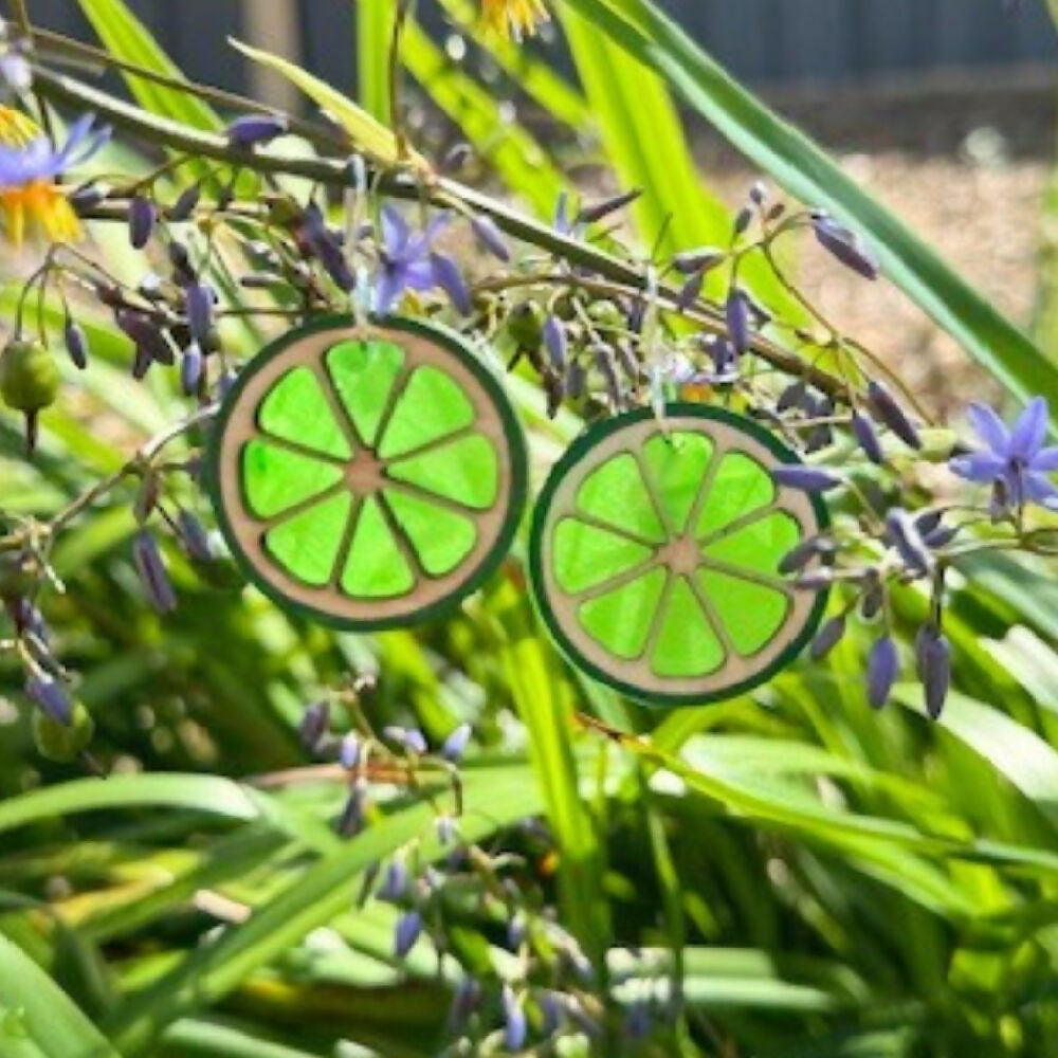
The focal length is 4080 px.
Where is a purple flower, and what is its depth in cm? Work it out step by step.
Location: (404, 259)
Edge pixels: (387, 313), (434, 217)
Span in the image = sqrt((434 - 387)^2 + (313 - 217)^2) = 107 px
Actual span: about 1.4 cm
Depth = focal length * actual span / span in the image = 4080 * 1.4 / 107 = 53.4 cm
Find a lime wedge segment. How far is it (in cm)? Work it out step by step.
Location: (454, 472)
Edge pixels: (386, 467), (498, 475)
Span in the image = sqrt((498 - 386)^2 + (475 - 467)^2) = 112 px
Actual span: about 1.5 cm
Depth = focal length * actual span / span in the image = 4080 * 1.5 / 112 = 54.6 cm
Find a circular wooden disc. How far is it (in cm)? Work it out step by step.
Location: (366, 472)
Edge pixels: (207, 453), (525, 491)
Span in the image = sqrt((525 - 207)^2 + (491 - 453)^2) = 320 px
Actual span: about 4.3 cm
Depth = focal length * actual span / span in the image = 4080 * 4.3 / 320 = 54.8 cm
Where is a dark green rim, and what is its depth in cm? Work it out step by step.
Location: (511, 454)
Edge pixels: (203, 467), (527, 467)
Span in the image = 527 - 203 = 324 px
Actual span: about 4.3 cm
Depth = focal length * actual span / span in the image = 4080 * 4.3 / 324 = 54.1 cm
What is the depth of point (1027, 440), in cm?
52.1
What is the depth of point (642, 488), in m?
0.548
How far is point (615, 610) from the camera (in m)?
0.554
